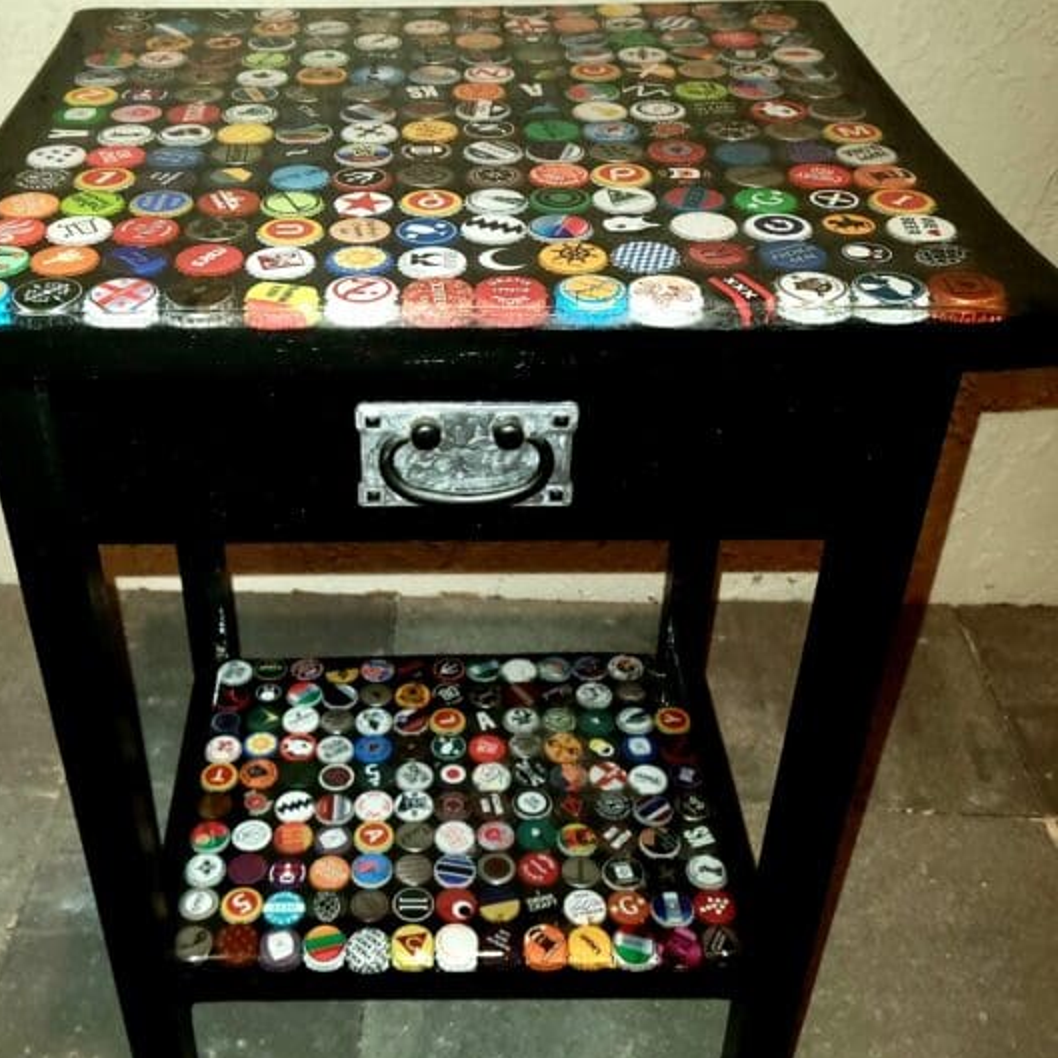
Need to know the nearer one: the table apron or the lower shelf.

The table apron

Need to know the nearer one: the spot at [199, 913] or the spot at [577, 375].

The spot at [577, 375]

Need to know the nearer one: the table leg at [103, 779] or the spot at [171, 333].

The spot at [171, 333]

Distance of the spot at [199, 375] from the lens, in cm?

102.2 centimetres

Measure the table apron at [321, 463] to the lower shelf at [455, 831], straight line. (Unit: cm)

41.4 centimetres

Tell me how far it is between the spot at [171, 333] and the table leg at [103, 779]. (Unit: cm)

28.9 centimetres

